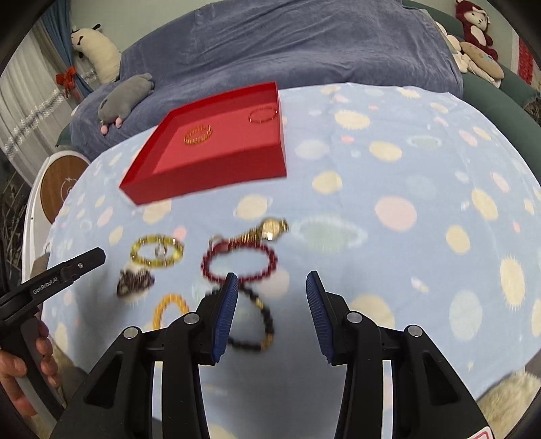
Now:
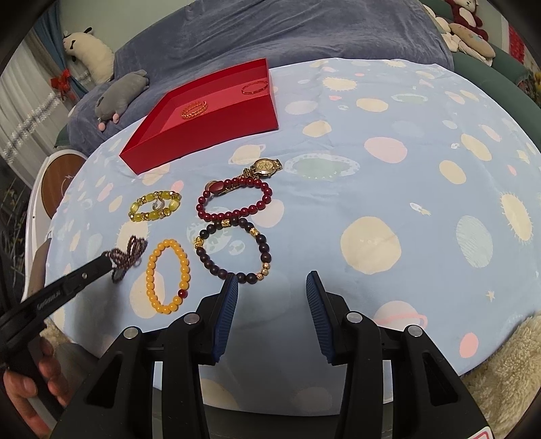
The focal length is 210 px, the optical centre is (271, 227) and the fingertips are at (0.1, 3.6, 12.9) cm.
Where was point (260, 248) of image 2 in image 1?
[265, 321]
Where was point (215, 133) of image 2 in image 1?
[220, 176]
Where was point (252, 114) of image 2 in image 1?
[259, 160]
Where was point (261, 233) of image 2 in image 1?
[266, 306]
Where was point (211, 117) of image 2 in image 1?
[216, 160]
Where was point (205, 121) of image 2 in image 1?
[209, 163]
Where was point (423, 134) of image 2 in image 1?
[435, 192]
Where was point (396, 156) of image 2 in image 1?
[405, 223]
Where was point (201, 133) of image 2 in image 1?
[205, 174]
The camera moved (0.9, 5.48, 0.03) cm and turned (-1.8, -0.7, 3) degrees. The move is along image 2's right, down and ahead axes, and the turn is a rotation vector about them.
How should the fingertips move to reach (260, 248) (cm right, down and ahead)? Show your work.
Match in image 1: (265, 321)
Lens distortion: too large to triangulate
Estimated depth: about 16.0 cm
Right of the camera = (x - centre x) * depth / focal length = (260 - 271) * 16.0 / 210 = -0.8 cm
Down from the camera = (y - centre y) * depth / focal length = (248 - 227) * 16.0 / 210 = 1.6 cm
From the fingertips = (right, down, depth) - fingertips = (-0.8, 1.6, 16.0) - (0.1, 3.6, 12.9) = (-0.9, -2.0, 3.1) cm
If I closed now, would that point be between the fingertips? no
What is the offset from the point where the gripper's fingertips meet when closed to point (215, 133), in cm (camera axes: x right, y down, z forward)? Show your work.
Match in image 1: (220, 176)
Lens distortion: too large to triangulate
Estimated depth: about 24.2 cm
Right of the camera: about -7.2 cm
Down from the camera: about -11.9 cm
From the fingertips = (right, down, depth) - fingertips = (-7.2, -11.9, 24.2) - (0.1, 3.6, 12.9) = (-7.3, -15.5, 11.3) cm
If I closed now, would that point be between the fingertips? no
